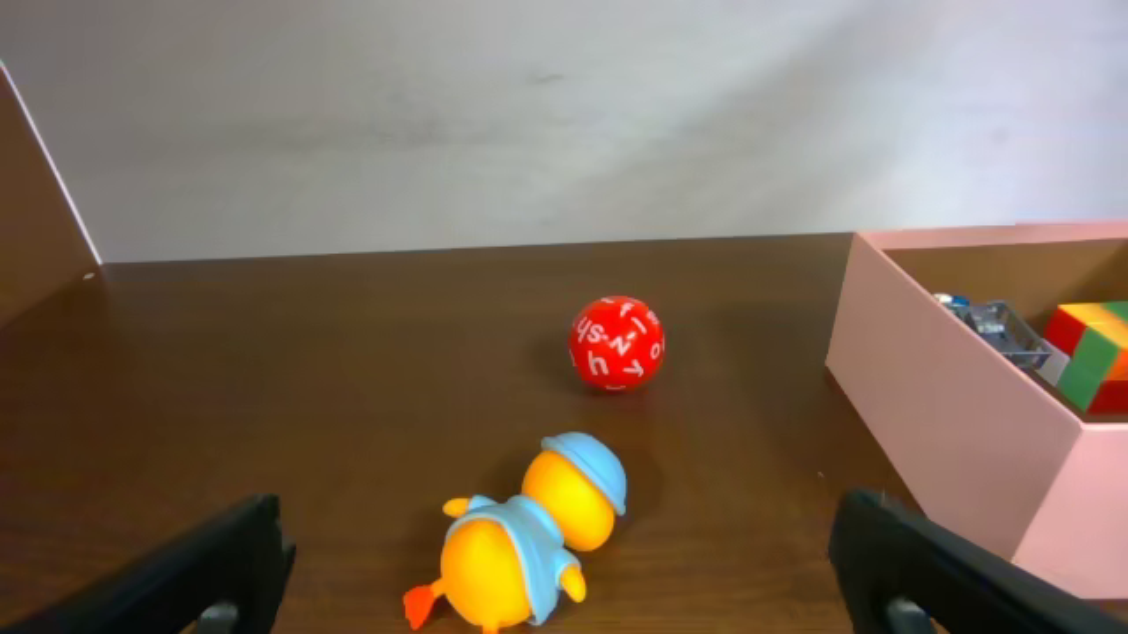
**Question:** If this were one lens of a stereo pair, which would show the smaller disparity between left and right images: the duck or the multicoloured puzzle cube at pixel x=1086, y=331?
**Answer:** the multicoloured puzzle cube

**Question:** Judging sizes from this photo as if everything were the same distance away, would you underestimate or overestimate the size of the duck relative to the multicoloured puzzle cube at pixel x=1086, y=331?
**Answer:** overestimate

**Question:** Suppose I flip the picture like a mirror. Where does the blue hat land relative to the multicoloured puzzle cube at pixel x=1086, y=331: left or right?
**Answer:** right

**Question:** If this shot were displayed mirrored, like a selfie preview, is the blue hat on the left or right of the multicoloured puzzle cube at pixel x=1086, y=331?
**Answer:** right

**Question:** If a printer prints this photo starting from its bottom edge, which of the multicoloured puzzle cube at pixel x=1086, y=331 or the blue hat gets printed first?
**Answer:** the blue hat

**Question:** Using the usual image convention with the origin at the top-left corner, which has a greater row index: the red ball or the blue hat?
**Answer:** the blue hat

